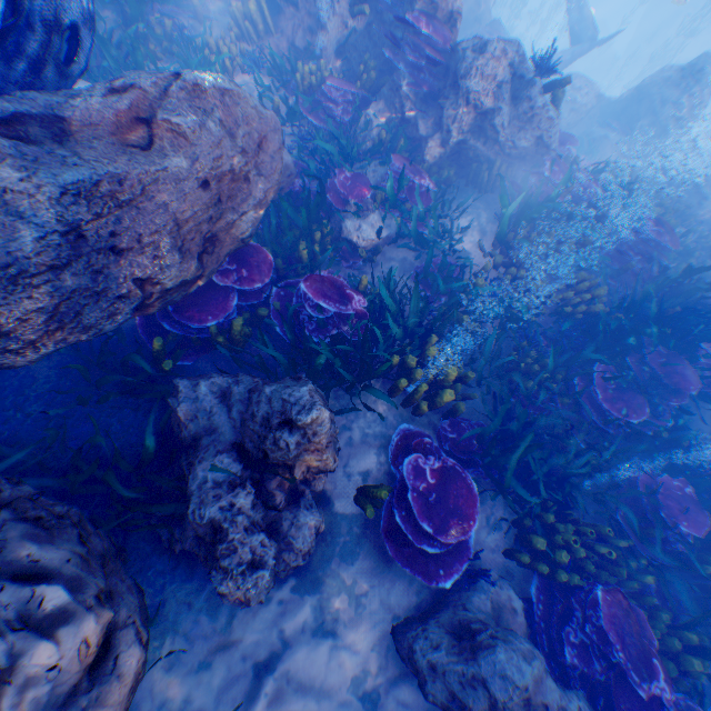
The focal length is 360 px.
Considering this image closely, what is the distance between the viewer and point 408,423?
5.23 meters

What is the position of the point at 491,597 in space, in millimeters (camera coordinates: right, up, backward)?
(1718, -3051, -4488)

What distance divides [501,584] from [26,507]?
16.7ft

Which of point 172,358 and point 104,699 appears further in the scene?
point 172,358

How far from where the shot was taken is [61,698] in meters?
1.78

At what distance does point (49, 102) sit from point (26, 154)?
32.4 inches

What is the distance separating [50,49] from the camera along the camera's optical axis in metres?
3.88

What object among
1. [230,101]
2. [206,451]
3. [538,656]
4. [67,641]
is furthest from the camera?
[230,101]

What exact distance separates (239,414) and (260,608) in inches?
82.7

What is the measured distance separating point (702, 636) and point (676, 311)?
525 centimetres

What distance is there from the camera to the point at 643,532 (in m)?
5.54

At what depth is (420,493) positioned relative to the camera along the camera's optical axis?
4254mm

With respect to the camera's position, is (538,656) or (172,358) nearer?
(538,656)

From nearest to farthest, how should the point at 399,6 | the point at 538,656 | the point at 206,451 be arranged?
the point at 206,451 < the point at 538,656 < the point at 399,6

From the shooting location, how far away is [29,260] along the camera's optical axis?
3.12 metres

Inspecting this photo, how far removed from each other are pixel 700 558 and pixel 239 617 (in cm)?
696

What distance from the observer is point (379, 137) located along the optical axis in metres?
7.74

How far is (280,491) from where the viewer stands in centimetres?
381

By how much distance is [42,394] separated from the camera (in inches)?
162

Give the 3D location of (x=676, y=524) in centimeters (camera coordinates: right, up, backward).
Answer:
(485, -257, -538)

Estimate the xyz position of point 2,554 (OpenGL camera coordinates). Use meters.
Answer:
(-2.02, -1.14, -2.03)

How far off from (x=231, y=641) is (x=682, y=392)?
7761 millimetres

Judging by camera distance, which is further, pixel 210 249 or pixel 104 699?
pixel 210 249
